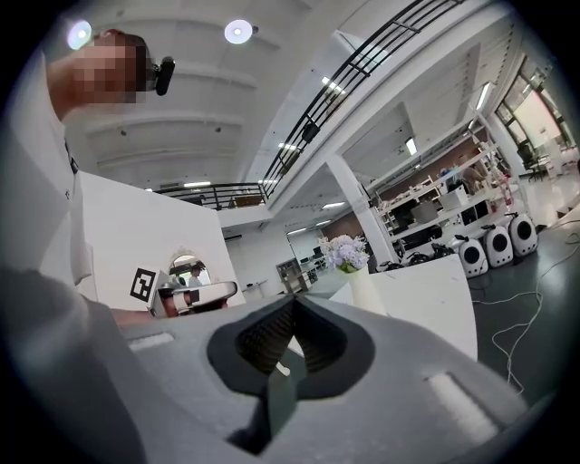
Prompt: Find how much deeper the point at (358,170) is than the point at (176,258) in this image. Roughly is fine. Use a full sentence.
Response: Measured from the camera, the point at (358,170) sits behind the point at (176,258) by 2.2 m.

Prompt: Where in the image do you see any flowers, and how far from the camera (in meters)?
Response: (343,252), 0.4 m

